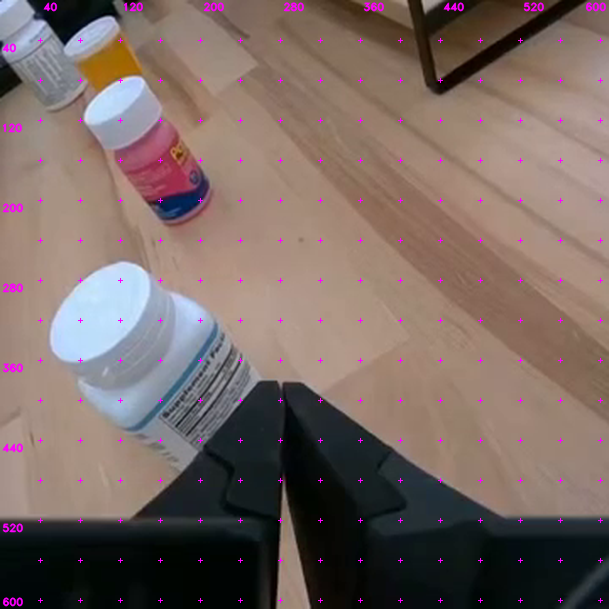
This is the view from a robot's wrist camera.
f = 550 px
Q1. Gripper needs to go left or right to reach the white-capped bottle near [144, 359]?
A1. Relative to my fingers, the white-capped bottle near [144, 359] is on my left.

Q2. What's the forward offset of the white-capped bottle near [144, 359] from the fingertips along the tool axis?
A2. Only counting the approach direction, the white-capped bottle near [144, 359] is forward of the fingertip plane by 5.9 centimeters.

